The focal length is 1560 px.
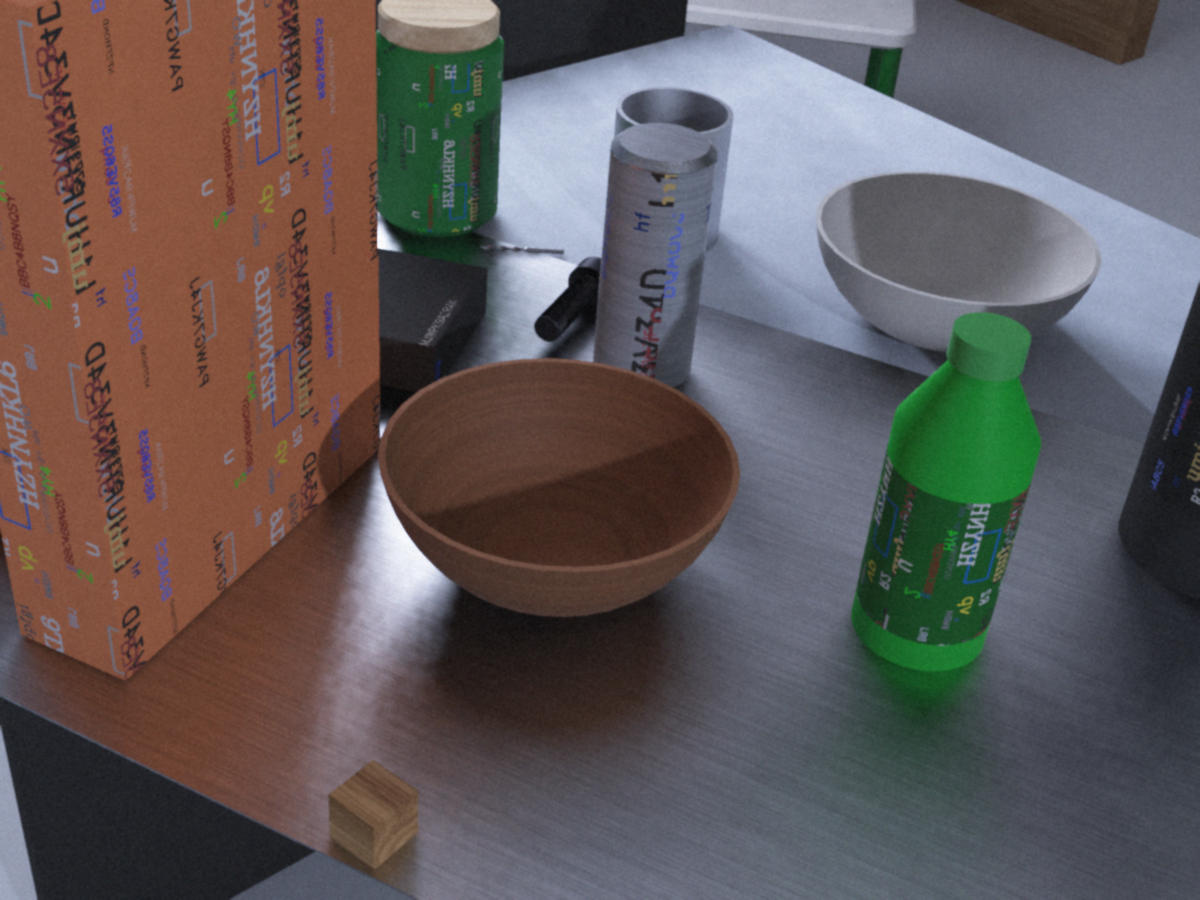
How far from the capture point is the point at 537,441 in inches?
29.36

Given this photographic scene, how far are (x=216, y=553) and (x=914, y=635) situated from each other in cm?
29.7

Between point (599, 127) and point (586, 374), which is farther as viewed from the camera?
point (599, 127)

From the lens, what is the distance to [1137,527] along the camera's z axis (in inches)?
29.00

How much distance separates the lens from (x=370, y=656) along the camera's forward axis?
0.65 metres

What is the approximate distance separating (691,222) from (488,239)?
0.22 metres

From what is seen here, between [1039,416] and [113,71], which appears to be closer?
[113,71]

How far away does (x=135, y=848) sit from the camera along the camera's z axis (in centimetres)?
140.0

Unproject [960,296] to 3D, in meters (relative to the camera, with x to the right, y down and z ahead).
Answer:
(0.216, -0.092, 0.935)

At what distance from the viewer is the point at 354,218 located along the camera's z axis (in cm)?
67.9

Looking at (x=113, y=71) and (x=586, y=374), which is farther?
(x=586, y=374)

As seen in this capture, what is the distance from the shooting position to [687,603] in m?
0.69

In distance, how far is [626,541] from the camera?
0.72 meters

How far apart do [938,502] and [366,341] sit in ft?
0.90

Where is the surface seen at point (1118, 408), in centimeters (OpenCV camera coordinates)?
(28.3, -2.3, 85.3)

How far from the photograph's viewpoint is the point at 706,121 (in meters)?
0.96

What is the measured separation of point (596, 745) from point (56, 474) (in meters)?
0.23
